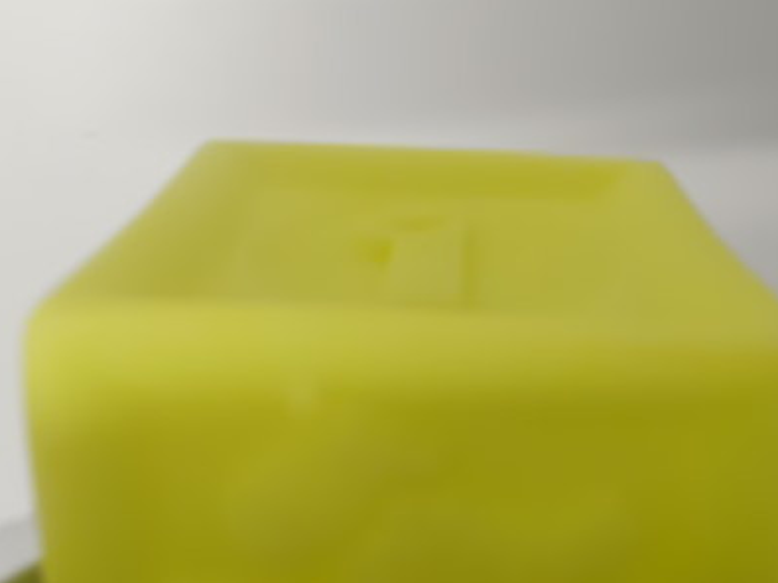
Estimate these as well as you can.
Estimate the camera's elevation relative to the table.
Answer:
It's 11.2 inches up.
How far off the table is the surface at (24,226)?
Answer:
It's 0.0 inches up.
